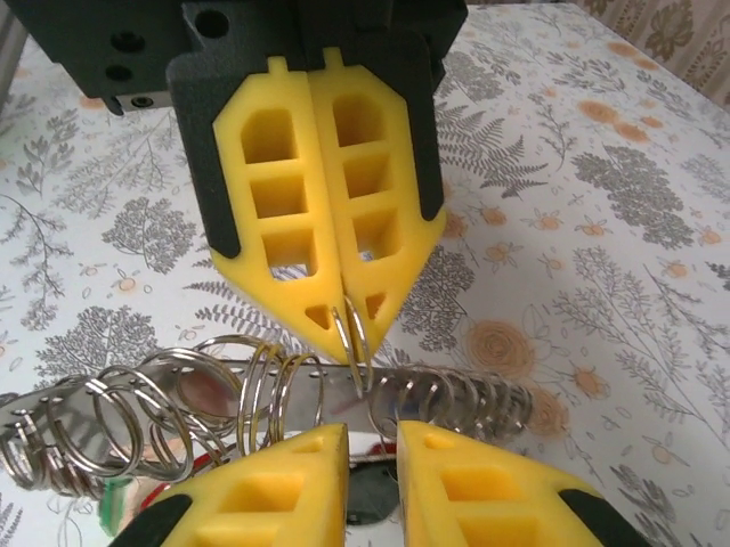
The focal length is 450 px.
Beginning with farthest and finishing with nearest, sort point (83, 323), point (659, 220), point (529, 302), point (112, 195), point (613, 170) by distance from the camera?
point (613, 170)
point (659, 220)
point (112, 195)
point (529, 302)
point (83, 323)

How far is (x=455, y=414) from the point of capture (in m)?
0.136

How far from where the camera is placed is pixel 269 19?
0.085 meters

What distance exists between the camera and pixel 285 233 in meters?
0.090

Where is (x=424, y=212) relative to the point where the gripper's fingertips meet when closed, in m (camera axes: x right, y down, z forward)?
(0.011, -0.049, 0.004)

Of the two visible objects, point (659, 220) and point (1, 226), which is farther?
point (659, 220)

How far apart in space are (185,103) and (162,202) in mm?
265

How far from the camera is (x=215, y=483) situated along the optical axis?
0.067 m

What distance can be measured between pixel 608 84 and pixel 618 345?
362 mm

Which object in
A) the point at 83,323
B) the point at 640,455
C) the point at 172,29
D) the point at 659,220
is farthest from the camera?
the point at 659,220

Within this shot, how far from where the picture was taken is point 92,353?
0.241m

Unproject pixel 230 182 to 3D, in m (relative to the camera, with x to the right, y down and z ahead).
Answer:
(-0.026, -0.017, 0.085)

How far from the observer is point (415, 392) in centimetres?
13.3

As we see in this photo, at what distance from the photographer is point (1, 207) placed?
302 millimetres

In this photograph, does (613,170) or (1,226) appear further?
(613,170)

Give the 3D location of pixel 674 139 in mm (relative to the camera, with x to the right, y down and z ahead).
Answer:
(304, -133, 437)

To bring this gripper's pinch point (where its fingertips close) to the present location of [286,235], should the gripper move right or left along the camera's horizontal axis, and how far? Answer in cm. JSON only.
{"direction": "left", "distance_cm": 1.8}

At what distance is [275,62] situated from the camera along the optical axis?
8.5 centimetres

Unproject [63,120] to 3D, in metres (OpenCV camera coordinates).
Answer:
(-0.256, -0.128, 0.369)

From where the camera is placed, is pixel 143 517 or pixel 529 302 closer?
pixel 143 517

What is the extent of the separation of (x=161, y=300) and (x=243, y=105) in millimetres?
215

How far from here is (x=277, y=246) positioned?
95 mm

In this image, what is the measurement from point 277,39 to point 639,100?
52.7cm

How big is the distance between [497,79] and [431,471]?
0.497 meters

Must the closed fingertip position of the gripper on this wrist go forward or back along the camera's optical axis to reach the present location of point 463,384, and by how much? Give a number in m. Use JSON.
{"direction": "forward", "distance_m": 0.044}

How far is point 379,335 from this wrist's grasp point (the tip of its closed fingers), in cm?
2.3

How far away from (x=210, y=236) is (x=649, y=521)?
245 mm
